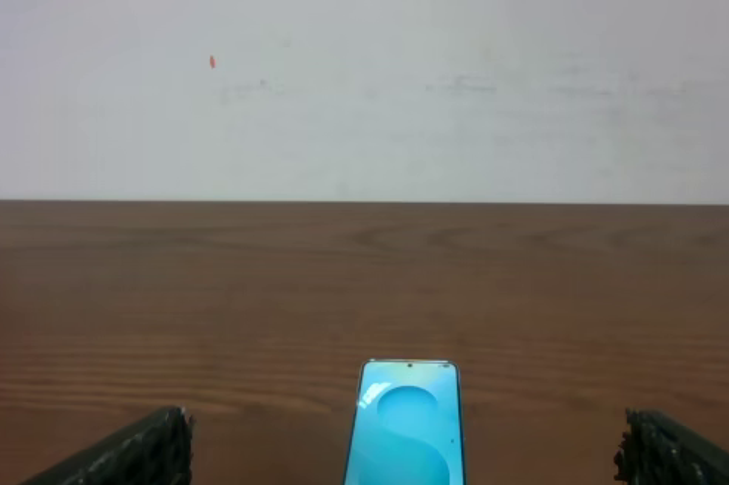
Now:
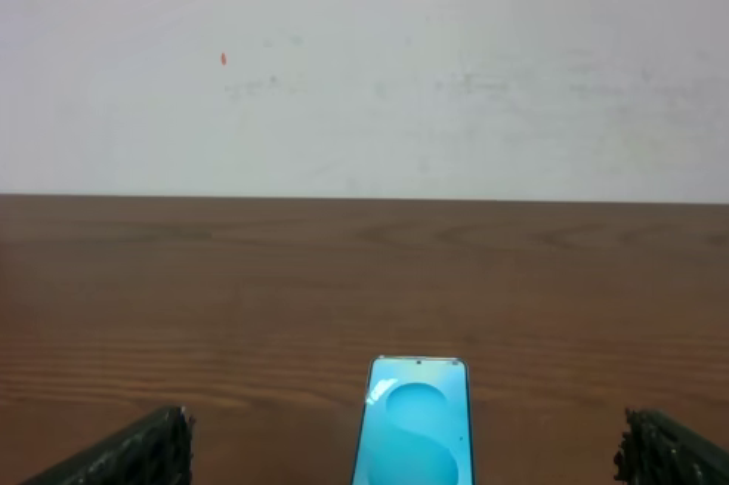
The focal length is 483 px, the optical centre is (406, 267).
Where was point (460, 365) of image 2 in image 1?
[451, 368]
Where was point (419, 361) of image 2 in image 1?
[410, 364]
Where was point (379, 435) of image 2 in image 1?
[370, 438]
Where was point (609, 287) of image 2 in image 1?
[600, 288]
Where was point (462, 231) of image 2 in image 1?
[453, 233]
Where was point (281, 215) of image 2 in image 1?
[272, 218]
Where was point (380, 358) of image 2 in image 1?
[371, 361]
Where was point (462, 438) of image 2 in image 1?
[453, 441]
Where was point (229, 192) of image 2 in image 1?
[220, 196]
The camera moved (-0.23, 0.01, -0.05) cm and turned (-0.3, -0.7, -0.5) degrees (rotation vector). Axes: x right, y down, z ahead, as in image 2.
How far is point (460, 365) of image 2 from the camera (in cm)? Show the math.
Match in image 1: (451, 368)
Lens distortion: small
With the camera's turn undone = (451, 368) rotated by (0.3, 0.7, 0.5) degrees = (456, 366)
Parallax in x = 456 - 460 = -4 px, too small to triangulate
Depth by eye ≈ 34.3 cm
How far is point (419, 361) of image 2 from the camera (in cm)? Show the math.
Match in image 1: (410, 364)
Lens distortion: small
With the camera's turn undone = (410, 364) rotated by (0.3, 0.7, 0.5) degrees = (415, 361)
Parallax in x = 415 - 419 = -4 px, too small to triangulate
Depth by eye ≈ 34.7 cm
